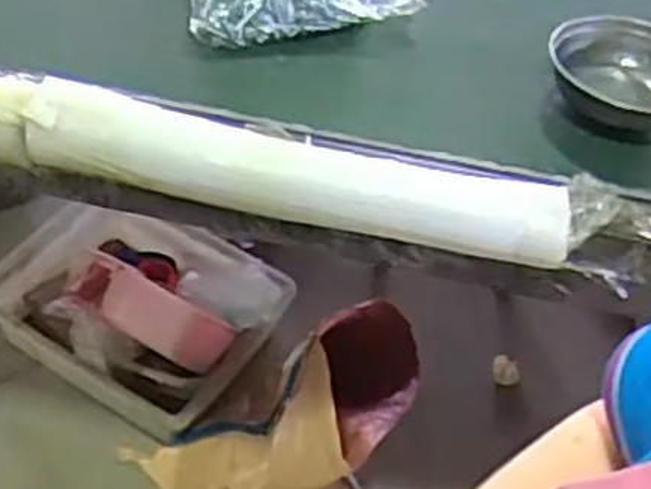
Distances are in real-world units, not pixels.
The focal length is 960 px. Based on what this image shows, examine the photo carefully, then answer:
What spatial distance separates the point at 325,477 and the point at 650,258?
62.9cm

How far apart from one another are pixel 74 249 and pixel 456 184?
46.84 inches

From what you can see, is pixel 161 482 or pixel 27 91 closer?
pixel 27 91

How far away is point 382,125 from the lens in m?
1.08

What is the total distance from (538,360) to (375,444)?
0.63 metres

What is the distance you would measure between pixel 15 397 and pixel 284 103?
975mm

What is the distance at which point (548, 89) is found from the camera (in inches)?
42.69

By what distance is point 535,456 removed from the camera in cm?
43.8

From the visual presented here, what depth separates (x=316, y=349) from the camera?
1438 millimetres

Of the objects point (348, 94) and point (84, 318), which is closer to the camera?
point (348, 94)

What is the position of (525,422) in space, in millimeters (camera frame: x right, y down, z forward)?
(374, 331, 1855)

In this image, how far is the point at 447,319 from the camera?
73.42 inches

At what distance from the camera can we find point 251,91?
103.7 cm

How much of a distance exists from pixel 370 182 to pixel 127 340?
0.95 meters

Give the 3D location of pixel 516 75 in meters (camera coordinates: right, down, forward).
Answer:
(0.214, -0.189, 1.079)

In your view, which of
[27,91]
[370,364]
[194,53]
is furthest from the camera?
[370,364]

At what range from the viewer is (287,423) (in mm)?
1431

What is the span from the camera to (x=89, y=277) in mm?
1700

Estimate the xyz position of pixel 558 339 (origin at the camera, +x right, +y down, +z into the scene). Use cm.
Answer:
(44.1, 17.8, 186.7)

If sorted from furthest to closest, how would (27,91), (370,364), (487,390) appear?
(487,390) → (370,364) → (27,91)

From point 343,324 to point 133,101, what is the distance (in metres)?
0.75

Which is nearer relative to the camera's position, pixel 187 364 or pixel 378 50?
pixel 378 50

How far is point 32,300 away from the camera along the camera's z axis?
1851 millimetres
